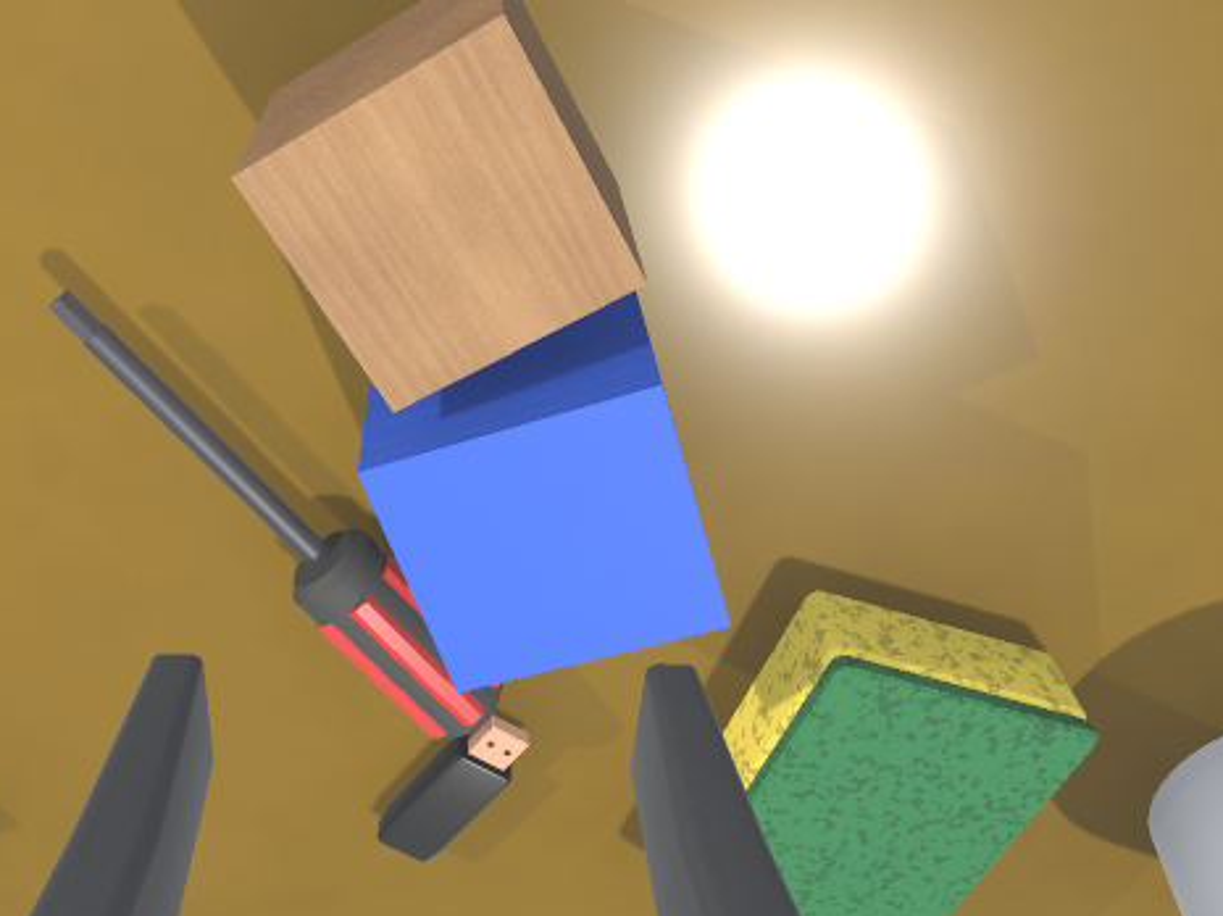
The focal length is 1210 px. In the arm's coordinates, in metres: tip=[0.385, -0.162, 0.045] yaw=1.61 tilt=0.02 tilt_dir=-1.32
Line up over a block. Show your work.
Block: at (440, 196)
Spot straight below the gripper: (446, 220)
Offset right in the image: about -0.001 m
Offset up in the image: about 0.004 m
Image right, in the arm's axes = (cos(yaw), sin(yaw)) = (cos(1.61), sin(1.61)) = (-0.039, 0.999)
Image up, in the arm's axes = (-sin(yaw), cos(yaw)) = (-0.999, -0.039)
Move = offset right * image right + offset up * image up = -0.001 * (-0.039, 0.999) + 0.004 * (-0.999, -0.039) = (-0.004, -0.001) m
Goal = tip + move = (0.385, -0.162) + (-0.004, -0.001) = (0.381, -0.163) m
Distance to move = sqrt((-0.004)^2 + (-0.001)^2) = 0.004 m
Lined up before moving (within 0.02 m)? 0.004 < 0.02, so yes
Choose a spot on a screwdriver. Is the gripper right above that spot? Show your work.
Screwdriver: at (330, 569)
Spot straight below the gripper: (446, 220)
Offset right in the image: about -0.025 m
Offset up in the image: about -0.095 m
Image right, in the arm's axes = (cos(yaw), sin(yaw)) = (cos(1.61), sin(1.61)) = (-0.039, 0.999)
Image up, in the arm's axes = (-sin(yaw), cos(yaw)) = (-0.999, -0.039)
Move = offset right * image right + offset up * image up = -0.025 * (-0.039, 0.999) + (-0.095) * (-0.999, -0.039) = (0.096, -0.021) m
Goal = tip + move = (0.385, -0.162) + (0.096, -0.021) = (0.481, -0.183) m
Distance to move = sqrt(0.096^2 + (-0.021)^2) = 0.098 m
Lined up (within 0.02 m)? 0.098 >= 0.02, so no
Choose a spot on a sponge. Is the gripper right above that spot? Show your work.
Sponge: at (898, 764)
Spot straight below the gripper: (446, 220)
Offset right in the image: about 0.112 m
Offset up in the image: about -0.139 m
Image right, in the arm's axes = (cos(yaw), sin(yaw)) = (cos(1.61), sin(1.61)) = (-0.039, 0.999)
Image up, in the arm's axes = (-sin(yaw), cos(yaw)) = (-0.999, -0.039)
Move = offset right * image right + offset up * image up = 0.112 * (-0.039, 0.999) + (-0.139) * (-0.999, -0.039) = (0.134, 0.117) m
Goal = tip + move = (0.385, -0.162) + (0.134, 0.117) = (0.519, -0.045) m
Distance to move = sqrt(0.134^2 + 0.117^2) = 0.178 m
Lined up (within 0.02 m)? 0.178 >= 0.02, so no
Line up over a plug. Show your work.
Plug: at (453, 790)
Spot straight below the gripper: (446, 220)
Offset right in the image: about 0.006 m
Offset up in the image: about -0.176 m
Image right, in the arm's axes = (cos(yaw), sin(yaw)) = (cos(1.61), sin(1.61)) = (-0.039, 0.999)
Image up, in the arm's axes = (-sin(yaw), cos(yaw)) = (-0.999, -0.039)
Move = offset right * image right + offset up * image up = 0.006 * (-0.039, 0.999) + (-0.176) * (-0.999, -0.039) = (0.176, 0.013) m
Goal = tip + move = (0.385, -0.162) + (0.176, 0.013) = (0.561, -0.149) m
Distance to move = sqrt(0.176^2 + 0.013^2) = 0.176 m
Lined up before moving (within 0.02 m)? 0.176 >= 0.02, so no
